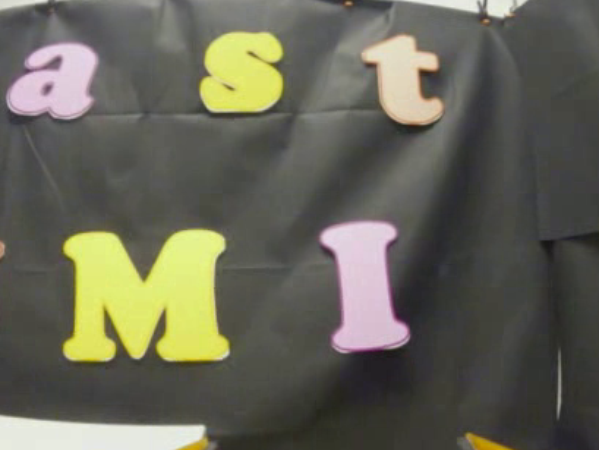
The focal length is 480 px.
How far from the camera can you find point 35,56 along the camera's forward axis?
0.950m

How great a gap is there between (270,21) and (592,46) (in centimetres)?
74.7

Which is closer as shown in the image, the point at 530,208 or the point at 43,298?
the point at 43,298

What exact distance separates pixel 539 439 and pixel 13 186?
131.5 centimetres

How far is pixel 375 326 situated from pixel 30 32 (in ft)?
3.782

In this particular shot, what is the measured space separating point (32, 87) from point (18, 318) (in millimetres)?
593

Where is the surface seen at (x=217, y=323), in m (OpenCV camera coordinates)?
(-0.159, 0.212, 0.878)

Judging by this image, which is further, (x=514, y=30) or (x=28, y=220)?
(x=514, y=30)

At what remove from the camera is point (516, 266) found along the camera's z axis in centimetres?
93.9

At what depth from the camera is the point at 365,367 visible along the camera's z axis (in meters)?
0.872

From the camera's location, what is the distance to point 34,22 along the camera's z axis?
3.190 ft

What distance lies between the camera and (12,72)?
0.938 metres

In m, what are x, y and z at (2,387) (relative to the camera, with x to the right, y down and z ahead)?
(-0.637, 0.372, 0.796)

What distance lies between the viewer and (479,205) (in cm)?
98.0

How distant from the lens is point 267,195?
0.950 m

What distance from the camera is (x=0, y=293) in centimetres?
84.0

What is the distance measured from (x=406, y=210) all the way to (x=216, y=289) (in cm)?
42.4

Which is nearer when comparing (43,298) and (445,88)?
(43,298)

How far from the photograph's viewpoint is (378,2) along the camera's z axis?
1.131 meters

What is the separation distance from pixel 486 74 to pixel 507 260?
53.8 cm

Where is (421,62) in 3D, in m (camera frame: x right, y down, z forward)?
(0.288, -0.453, 1.058)
